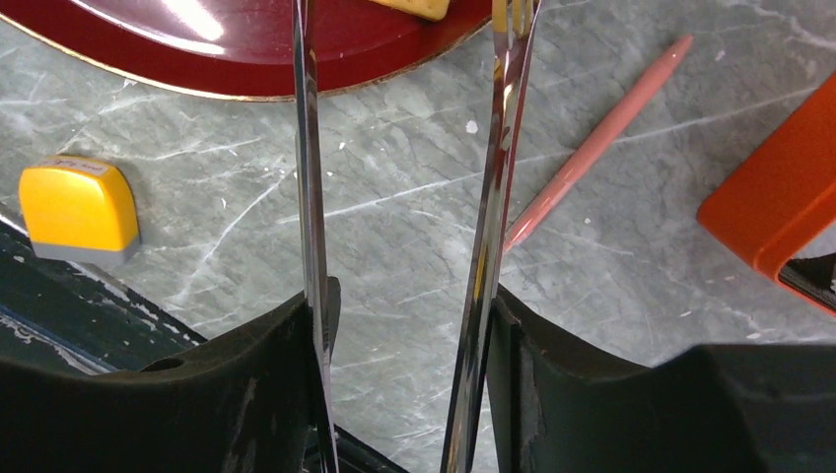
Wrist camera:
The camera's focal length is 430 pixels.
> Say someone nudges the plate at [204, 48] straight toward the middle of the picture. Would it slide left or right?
right
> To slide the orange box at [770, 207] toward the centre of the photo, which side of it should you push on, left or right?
right
